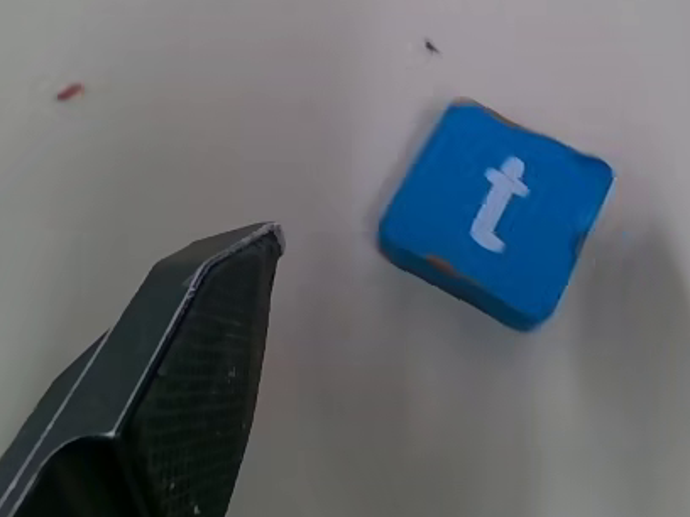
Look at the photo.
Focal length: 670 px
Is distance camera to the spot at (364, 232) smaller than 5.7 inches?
yes
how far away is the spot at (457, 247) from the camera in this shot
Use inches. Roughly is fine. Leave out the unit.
4
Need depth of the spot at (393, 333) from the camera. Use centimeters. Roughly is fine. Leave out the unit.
11
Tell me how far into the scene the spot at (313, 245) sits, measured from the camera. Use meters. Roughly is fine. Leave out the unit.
0.11
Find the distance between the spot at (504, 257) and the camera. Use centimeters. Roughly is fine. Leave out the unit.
10
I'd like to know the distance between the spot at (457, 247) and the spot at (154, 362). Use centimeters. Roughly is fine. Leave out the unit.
5
